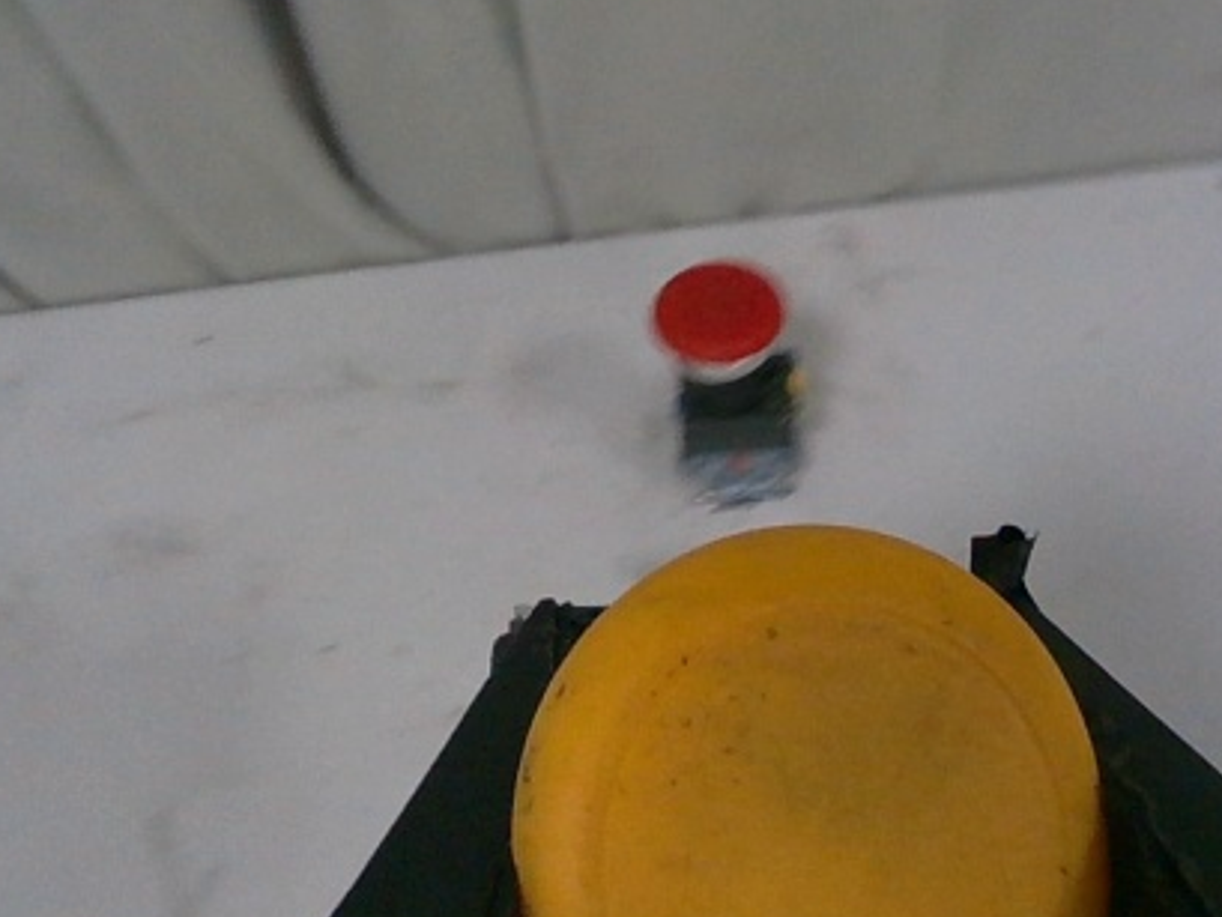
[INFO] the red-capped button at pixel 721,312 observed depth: 13.2 inches
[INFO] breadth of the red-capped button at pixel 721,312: 1.5 inches
